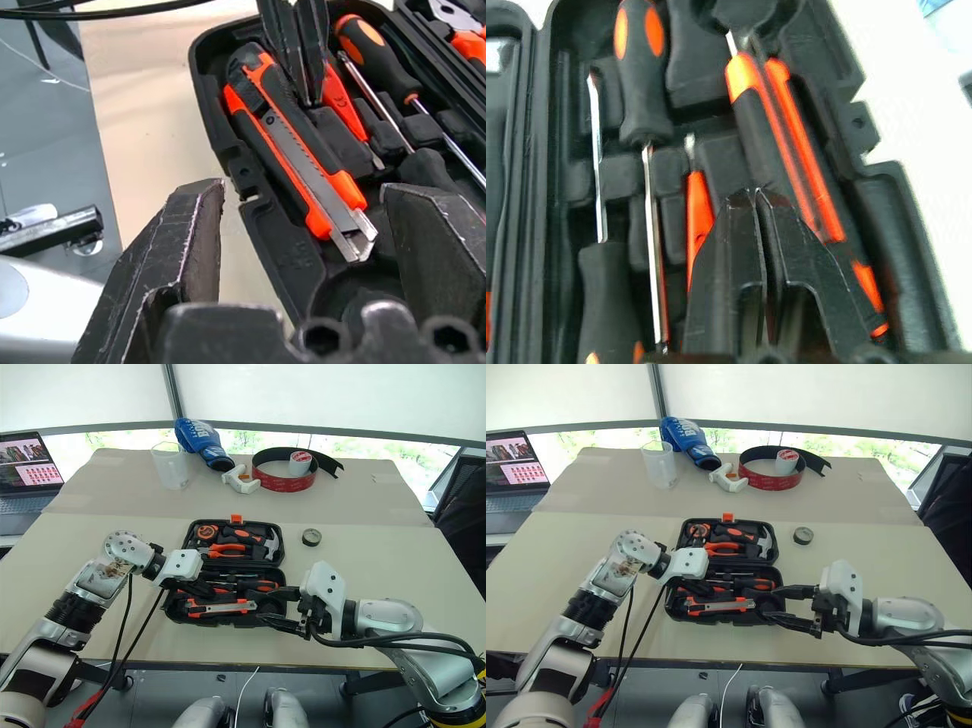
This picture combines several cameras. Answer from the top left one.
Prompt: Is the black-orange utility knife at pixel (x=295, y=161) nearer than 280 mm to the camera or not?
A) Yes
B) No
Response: A

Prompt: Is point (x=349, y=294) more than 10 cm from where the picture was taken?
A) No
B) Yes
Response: B

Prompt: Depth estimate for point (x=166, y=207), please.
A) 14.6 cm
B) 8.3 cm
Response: B

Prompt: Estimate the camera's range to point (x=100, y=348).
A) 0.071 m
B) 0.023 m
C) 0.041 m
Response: A

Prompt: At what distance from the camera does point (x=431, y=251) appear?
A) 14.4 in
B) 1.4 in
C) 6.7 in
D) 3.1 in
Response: D

